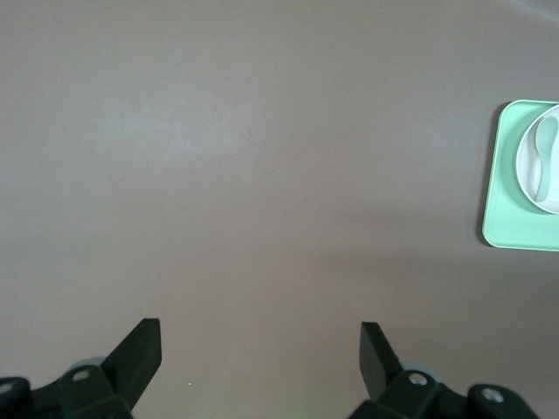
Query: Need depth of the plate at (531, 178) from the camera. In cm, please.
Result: 60.1 centimeters.
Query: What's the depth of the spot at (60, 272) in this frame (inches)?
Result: 25.6 inches.
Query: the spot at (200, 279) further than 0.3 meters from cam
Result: Yes.
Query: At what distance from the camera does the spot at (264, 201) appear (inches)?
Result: 24.7 inches.
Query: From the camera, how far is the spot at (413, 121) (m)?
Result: 0.607 meters.
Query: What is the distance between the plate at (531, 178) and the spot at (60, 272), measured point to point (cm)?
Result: 89.5 centimeters.
